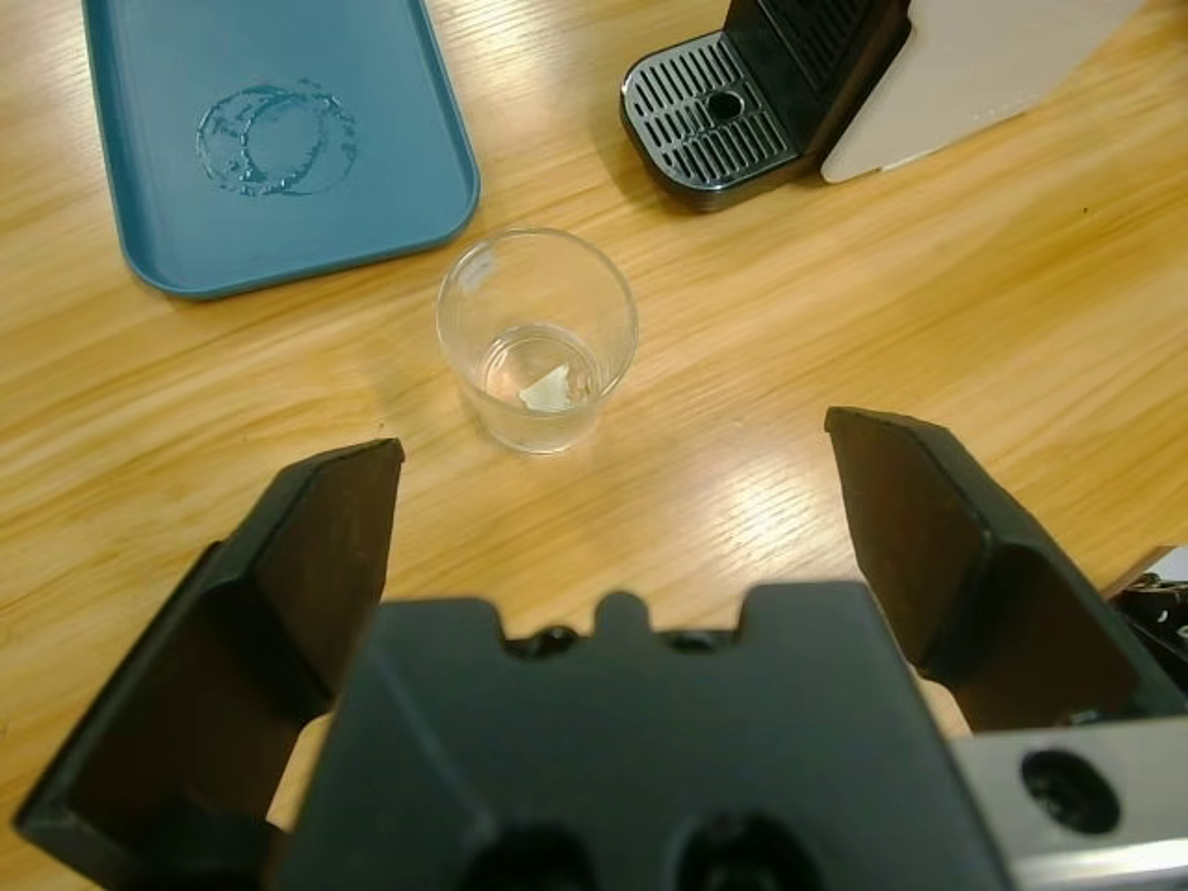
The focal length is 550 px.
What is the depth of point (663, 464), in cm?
28.0
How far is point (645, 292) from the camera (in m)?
0.29
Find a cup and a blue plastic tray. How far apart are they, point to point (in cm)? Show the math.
Cup: at (539, 325), depth ≈ 28.2 cm
Blue plastic tray: at (286, 138), depth ≈ 27.9 cm
Gap in the image plane ≈ 16.0 cm
Depth gap = 28.2 − 27.9 = 0.3 cm
Straight-line distance = √(gap in the image plane² + depth gap²) = √(16.0² + 0.3²) = 16.0 cm
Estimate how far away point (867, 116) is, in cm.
26.1
